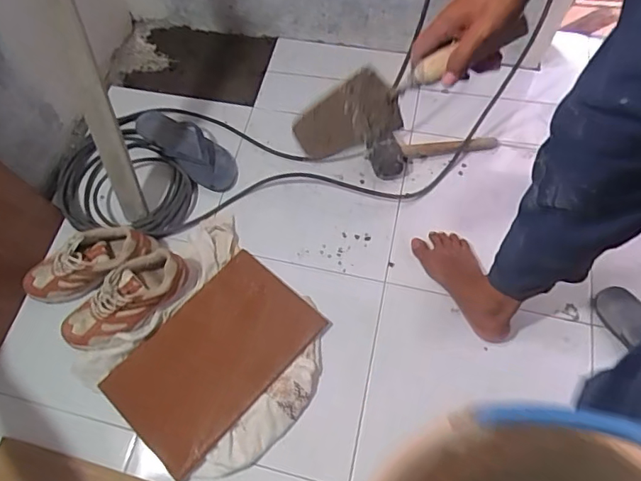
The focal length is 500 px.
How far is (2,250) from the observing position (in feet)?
3.31

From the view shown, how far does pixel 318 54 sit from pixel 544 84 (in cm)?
58.3

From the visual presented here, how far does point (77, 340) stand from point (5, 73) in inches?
21.93

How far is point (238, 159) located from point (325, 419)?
621 millimetres

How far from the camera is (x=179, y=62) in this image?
4.474ft

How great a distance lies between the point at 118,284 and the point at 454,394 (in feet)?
2.22

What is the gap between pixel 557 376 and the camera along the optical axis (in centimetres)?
98.0

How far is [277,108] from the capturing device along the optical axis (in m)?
1.27

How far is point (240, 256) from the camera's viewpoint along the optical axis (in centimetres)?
106.5

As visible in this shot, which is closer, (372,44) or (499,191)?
(499,191)

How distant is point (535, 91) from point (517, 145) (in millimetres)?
237

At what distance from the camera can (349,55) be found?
135.1 cm

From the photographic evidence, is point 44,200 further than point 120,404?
Yes

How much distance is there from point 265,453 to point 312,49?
1010 millimetres

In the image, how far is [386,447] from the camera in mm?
925

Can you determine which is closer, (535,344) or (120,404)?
(120,404)

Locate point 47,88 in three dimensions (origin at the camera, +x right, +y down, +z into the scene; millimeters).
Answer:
(-622, -347, 1090)

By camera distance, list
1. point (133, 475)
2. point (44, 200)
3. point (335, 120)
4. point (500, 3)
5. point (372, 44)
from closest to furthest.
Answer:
point (500, 3) → point (335, 120) → point (133, 475) → point (44, 200) → point (372, 44)

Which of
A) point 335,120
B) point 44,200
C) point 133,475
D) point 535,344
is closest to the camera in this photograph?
point 335,120

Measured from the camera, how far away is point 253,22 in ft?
4.42

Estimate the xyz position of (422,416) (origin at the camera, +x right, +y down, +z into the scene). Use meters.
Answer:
(0.191, 0.331, 0.957)

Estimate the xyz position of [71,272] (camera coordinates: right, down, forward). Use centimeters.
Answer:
(-49.3, 6.4, 95.0)

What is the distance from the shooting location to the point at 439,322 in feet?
3.40
